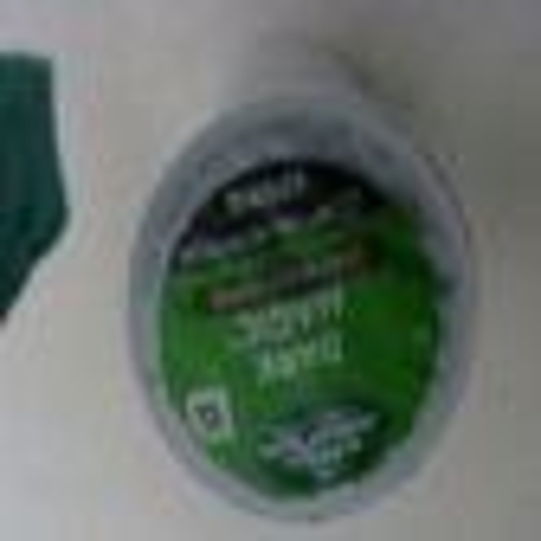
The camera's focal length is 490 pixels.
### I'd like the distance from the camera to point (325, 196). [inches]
3.8 inches, roughly.

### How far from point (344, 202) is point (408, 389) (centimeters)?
It's about 4.3 centimeters.

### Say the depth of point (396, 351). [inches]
The camera is 4.0 inches from point (396, 351).

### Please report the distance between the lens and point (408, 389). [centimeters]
10.3 centimeters or so.

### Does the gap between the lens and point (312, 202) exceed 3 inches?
yes

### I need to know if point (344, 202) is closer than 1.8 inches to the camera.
no

